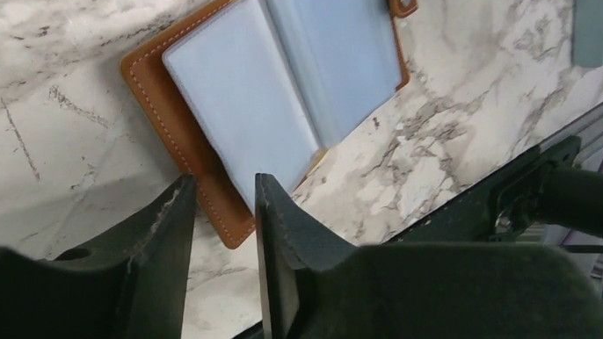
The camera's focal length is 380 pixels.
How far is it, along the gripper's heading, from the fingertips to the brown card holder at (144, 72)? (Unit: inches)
1.0

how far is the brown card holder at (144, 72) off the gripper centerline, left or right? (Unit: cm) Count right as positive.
-3.0

